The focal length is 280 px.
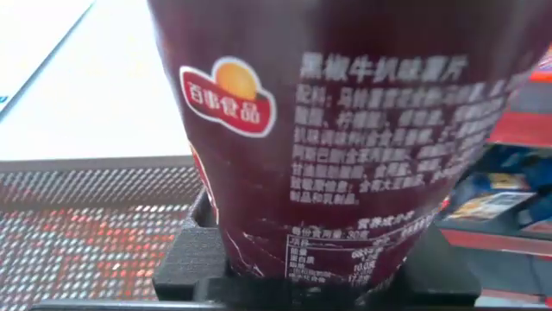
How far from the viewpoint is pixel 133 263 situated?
366 mm

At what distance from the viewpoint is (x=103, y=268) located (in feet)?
1.185

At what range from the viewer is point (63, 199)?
383 mm

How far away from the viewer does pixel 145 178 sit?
0.371 meters

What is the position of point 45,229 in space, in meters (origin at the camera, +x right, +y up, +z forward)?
(-0.313, -0.095, 0.383)

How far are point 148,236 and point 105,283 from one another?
0.072 meters

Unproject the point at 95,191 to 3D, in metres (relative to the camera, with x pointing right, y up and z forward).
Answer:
(-0.242, -0.043, 0.378)

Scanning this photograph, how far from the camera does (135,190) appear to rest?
38.4 cm

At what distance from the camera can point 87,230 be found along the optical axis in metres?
0.385

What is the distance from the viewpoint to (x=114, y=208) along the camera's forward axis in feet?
1.319

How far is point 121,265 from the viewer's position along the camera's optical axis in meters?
0.364

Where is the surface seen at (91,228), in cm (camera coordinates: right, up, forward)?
(-25.2, -9.5, 38.7)

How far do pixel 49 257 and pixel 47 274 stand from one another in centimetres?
2.0

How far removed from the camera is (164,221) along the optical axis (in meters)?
0.395

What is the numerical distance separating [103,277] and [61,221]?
107 millimetres
